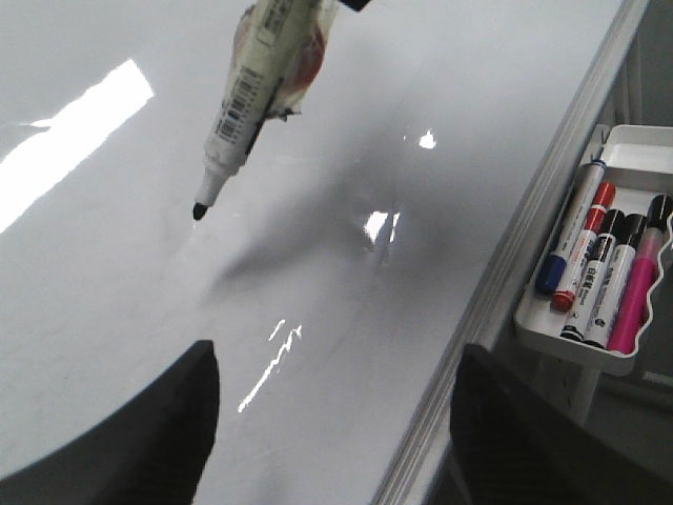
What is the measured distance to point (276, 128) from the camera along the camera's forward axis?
0.806ft

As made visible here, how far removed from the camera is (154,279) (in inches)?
7.93

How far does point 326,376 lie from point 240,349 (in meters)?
0.04

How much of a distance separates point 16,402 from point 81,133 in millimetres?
104

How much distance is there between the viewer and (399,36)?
296mm

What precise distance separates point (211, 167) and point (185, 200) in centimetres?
5.6

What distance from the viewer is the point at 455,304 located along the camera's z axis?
244mm

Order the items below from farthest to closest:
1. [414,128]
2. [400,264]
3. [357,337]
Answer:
[414,128] > [400,264] > [357,337]

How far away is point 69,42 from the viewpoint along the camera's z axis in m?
0.23

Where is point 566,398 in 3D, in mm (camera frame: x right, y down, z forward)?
(262, 190, 597)

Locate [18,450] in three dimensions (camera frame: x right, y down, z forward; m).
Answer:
(-0.102, 0.070, 0.168)

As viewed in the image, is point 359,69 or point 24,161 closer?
point 24,161

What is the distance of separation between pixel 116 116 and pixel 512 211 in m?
0.20

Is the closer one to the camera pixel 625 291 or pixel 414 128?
pixel 414 128

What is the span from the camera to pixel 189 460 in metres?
0.10

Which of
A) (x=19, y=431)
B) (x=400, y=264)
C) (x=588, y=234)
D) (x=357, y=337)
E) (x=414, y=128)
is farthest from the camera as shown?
(x=588, y=234)

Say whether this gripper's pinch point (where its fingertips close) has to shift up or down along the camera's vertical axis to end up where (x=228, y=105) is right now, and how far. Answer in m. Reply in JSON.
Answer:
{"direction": "up", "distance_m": 0.071}

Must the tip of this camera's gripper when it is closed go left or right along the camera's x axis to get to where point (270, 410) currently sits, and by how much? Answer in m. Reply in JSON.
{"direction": "left", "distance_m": 0.025}

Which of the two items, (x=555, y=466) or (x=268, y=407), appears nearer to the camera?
(x=555, y=466)

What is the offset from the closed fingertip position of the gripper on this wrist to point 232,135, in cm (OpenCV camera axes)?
(-3.2, -6.3, 4.4)

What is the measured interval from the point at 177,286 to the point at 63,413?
56mm

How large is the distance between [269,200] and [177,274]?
0.05 meters

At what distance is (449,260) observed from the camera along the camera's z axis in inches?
9.95

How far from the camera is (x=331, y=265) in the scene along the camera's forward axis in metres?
0.23

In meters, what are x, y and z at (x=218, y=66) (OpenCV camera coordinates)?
(-0.056, -0.078, 0.246)

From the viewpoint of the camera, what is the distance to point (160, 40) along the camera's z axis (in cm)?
24.0

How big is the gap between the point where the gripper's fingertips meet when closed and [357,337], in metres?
0.11
